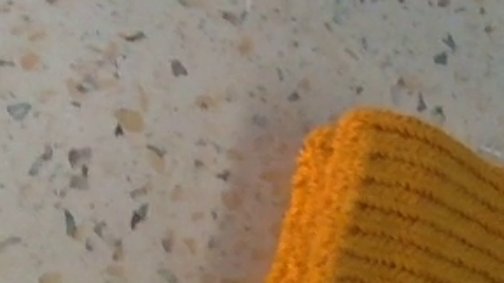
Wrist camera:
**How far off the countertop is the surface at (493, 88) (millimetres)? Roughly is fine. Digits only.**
0

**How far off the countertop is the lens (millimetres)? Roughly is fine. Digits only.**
98

